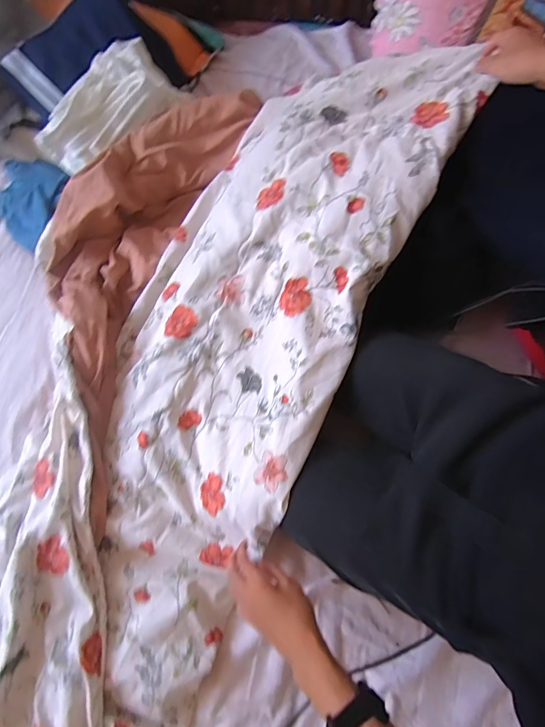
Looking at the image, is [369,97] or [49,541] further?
[369,97]

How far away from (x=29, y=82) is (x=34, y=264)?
30.5cm

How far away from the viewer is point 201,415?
640 millimetres

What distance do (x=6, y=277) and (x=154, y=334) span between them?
1.138 ft

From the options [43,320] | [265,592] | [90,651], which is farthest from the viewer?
[43,320]

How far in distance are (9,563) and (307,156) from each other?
74.8cm

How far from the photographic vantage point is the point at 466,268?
640 mm

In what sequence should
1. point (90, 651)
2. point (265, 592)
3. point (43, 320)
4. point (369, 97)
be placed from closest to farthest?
point (265, 592) → point (90, 651) → point (369, 97) → point (43, 320)

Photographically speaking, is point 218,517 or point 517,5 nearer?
point 218,517

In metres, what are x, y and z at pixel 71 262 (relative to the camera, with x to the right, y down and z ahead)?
(-0.363, -0.181, 0.733)

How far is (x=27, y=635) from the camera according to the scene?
579 mm

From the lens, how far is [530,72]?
47.1 cm

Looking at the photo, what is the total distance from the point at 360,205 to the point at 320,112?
191 millimetres

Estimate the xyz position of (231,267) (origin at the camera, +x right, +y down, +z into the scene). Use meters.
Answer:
(-0.065, -0.152, 0.644)

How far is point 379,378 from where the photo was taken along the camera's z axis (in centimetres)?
60.2

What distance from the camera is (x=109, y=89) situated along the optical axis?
0.69 metres

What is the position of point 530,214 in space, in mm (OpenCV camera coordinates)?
(347, -201, 545)

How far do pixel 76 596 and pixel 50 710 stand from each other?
0.15m

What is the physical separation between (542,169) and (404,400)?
1.095ft

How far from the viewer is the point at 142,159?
716 mm

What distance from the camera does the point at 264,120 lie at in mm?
731

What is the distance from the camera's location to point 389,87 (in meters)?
0.64

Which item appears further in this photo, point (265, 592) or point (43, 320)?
point (43, 320)
